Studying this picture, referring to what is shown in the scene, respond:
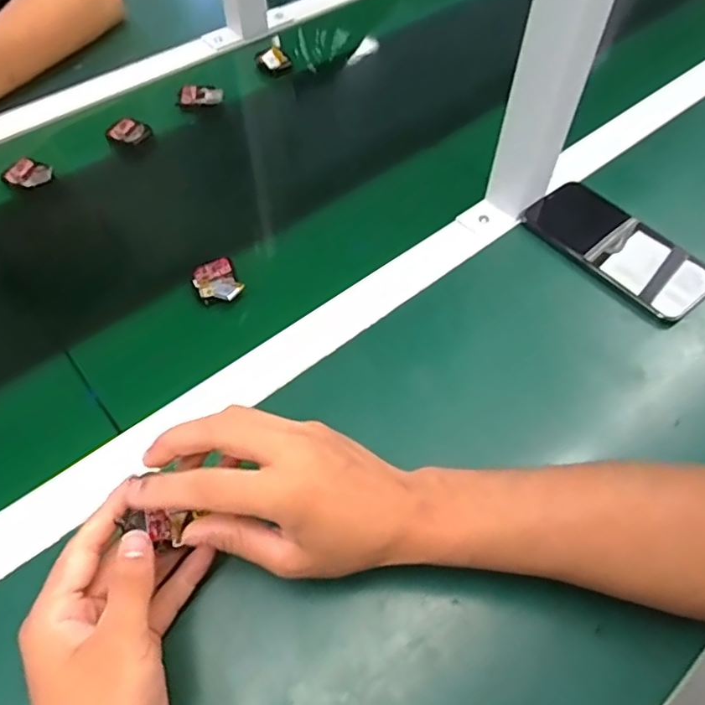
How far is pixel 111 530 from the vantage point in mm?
304

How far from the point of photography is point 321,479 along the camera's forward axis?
0.293m

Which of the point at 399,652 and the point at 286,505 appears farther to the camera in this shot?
the point at 399,652

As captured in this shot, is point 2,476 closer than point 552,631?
No

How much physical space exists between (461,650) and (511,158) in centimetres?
38.2

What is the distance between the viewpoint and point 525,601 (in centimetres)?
34.3

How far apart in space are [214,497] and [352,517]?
0.233 ft

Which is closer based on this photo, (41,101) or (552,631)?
(552,631)

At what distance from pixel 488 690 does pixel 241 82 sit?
0.762 m

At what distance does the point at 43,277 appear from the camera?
82.6 centimetres

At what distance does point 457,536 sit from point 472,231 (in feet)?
0.966

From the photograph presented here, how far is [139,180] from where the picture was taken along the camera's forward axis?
2.774ft

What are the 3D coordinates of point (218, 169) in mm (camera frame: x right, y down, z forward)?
(-203, -277, 865)

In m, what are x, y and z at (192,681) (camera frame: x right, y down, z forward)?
(-0.089, 0.182, 0.318)

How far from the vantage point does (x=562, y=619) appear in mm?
338

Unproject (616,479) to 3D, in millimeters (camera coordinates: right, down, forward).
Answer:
(148, 71, 326)

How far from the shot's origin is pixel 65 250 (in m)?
0.835

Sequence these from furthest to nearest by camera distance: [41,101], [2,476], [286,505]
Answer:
[41,101] → [2,476] → [286,505]

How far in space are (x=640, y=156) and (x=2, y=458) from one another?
2.157 ft

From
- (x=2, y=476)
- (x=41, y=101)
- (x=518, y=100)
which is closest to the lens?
(x=2, y=476)

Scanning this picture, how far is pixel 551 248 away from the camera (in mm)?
505

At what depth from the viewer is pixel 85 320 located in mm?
868

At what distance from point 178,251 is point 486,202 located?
1.781ft
